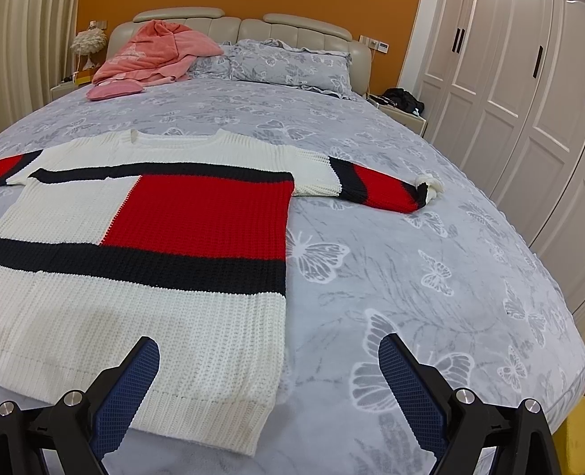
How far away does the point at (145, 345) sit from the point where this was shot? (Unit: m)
0.089
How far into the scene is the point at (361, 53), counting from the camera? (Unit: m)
1.601
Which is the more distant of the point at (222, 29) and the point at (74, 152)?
point at (222, 29)
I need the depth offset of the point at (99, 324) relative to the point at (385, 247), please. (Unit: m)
-0.172
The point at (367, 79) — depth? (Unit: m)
1.682
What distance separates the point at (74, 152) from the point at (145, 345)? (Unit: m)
0.543
